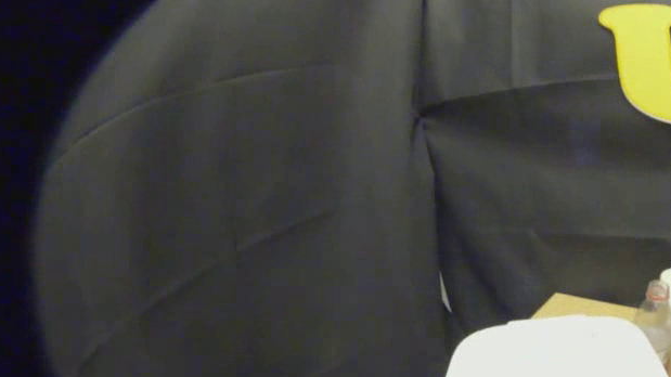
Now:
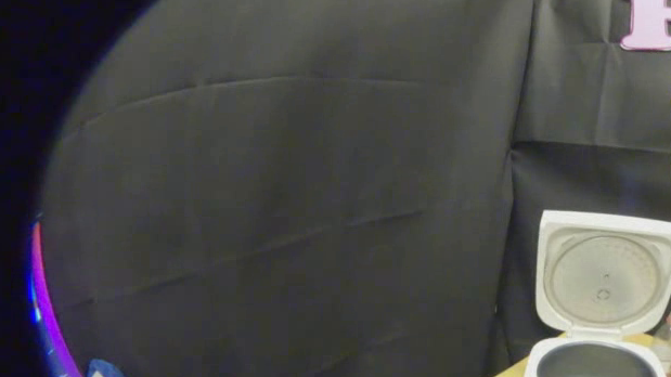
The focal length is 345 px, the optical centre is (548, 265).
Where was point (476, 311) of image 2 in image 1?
[426, 313]
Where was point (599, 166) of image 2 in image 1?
[525, 114]
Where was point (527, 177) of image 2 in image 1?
[446, 145]
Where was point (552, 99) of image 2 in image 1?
[457, 52]
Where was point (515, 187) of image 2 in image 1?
[434, 161]
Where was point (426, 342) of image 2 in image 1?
[376, 362]
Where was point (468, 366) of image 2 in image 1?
out of view
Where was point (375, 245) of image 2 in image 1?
[278, 264]
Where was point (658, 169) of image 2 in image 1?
[598, 102]
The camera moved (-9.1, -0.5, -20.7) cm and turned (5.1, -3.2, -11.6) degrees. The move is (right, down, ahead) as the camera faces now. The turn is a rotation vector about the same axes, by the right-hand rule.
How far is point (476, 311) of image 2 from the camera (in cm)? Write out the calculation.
Match in image 1: (426, 313)
Lens distortion: too large to triangulate
Depth ≈ 119.1 cm
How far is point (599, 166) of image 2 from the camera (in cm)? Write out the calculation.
Match in image 1: (525, 114)
Lens distortion: too large to triangulate
Depth ≈ 102.5 cm
